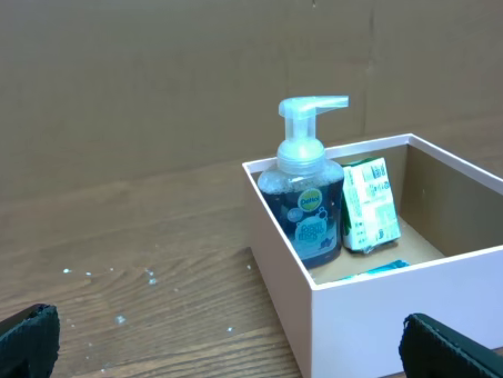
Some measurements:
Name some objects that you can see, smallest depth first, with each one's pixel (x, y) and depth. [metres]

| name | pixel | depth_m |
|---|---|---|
| soap dispenser bottle | [303, 190] | 0.316 |
| green and white carton | [369, 212] | 0.362 |

